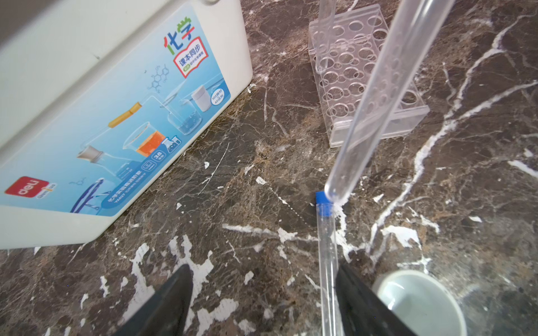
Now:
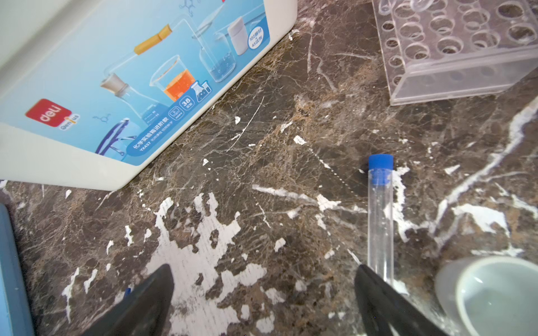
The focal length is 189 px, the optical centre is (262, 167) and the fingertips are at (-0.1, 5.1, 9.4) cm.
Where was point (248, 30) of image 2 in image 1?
[210, 93]
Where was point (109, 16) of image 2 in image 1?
[86, 105]
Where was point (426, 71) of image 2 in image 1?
[347, 126]
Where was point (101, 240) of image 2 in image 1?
[74, 295]
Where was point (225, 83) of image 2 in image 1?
[194, 134]
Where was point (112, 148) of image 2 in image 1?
[87, 205]
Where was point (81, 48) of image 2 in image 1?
[60, 132]
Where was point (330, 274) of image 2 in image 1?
[292, 299]
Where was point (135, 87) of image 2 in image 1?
[109, 152]
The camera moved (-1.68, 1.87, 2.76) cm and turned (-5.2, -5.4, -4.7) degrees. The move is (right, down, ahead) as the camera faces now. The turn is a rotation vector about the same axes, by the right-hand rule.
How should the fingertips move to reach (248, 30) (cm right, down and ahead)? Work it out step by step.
Same point in image 1: (210, 93)
Lens distortion: small, but non-square pixels can throw off triangulation
Estimated depth: about 16.6 cm
Right of the camera: about -1.2 cm
Down from the camera: about -11.3 cm
From the fingertips = (right, down, depth) - fingertips = (-1.2, -11.3, 16.6) - (-0.1, 5.1, 9.4) = (-1.1, -16.4, 7.2) cm
Between the fingers? no
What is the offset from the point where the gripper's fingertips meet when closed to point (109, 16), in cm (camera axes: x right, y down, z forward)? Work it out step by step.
Same point in image 1: (86, 105)
Lens distortion: small
With the camera's turn undone = (86, 105) rotated by (5.2, 5.4, 4.7) degrees = (117, 78)
Disparity in y = 78 - 16 = 62 px
Pixels from centre = 78 - 167 = -89 px
Depth = (focal length * move down - pixels from centre * move ahead) / disparity = (189 * 1.87 - (-89) * 2.76) / 62 = (353.43 - (-245.64)) / 62 = 599.07 / 62 = 9.7 cm
Right of the camera: about -7.8 cm
Down from the camera: about -7.3 cm
From the fingertips = (right, down, depth) - fingertips = (-7.8, -7.3, 9.7) - (-0.1, 5.1, 9.4) = (-7.7, -12.4, 0.3) cm
Between the fingers? no
